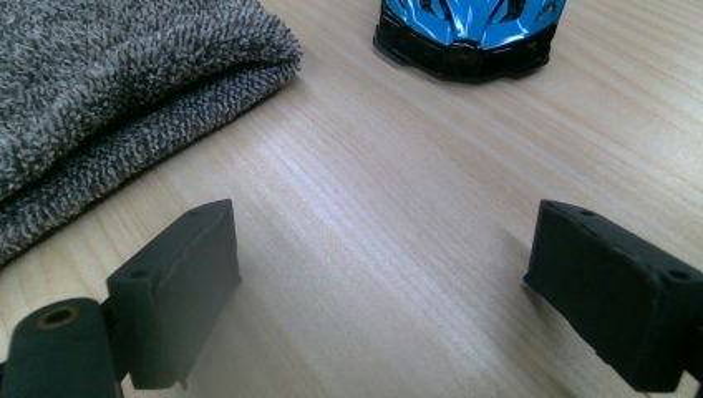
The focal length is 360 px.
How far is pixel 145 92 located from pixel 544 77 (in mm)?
142

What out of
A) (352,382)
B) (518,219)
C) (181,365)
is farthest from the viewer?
(518,219)

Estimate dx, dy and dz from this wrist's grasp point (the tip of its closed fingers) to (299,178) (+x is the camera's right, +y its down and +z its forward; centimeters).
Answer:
(-2.6, -1.5, 0.7)

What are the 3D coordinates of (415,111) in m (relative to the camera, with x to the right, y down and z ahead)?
(0.024, -0.032, 0.132)

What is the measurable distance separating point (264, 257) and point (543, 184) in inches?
3.62

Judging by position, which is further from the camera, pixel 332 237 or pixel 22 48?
pixel 22 48

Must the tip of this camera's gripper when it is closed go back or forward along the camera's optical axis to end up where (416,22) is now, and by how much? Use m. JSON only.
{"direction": "forward", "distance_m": 0.018}

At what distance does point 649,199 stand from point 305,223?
110 millimetres

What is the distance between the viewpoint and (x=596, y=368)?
0.092m

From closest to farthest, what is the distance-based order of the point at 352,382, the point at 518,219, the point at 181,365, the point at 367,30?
the point at 181,365 < the point at 352,382 < the point at 518,219 < the point at 367,30

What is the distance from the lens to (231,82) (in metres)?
0.123

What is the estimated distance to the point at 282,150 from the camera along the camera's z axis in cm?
12.5

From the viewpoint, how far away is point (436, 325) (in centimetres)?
9.8

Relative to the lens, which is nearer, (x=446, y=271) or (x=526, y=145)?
(x=446, y=271)

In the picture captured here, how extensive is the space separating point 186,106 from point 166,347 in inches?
3.26

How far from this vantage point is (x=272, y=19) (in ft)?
0.392

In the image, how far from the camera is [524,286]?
0.102 meters

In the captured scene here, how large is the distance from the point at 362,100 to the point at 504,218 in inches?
2.57

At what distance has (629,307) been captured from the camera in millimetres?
63

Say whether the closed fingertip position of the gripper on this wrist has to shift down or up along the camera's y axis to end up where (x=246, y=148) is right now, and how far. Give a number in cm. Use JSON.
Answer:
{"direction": "up", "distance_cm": 2.6}

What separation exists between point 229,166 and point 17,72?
0.279ft

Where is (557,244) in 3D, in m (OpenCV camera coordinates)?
(0.047, 0.010, 0.080)

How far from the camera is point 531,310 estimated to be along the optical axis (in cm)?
9.9

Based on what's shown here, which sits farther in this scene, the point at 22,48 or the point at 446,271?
the point at 22,48

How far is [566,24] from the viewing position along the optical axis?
6.06 inches

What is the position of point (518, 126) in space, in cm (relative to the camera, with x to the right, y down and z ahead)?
(6.0, -2.6, 12.8)

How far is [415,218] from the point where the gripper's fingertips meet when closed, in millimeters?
12
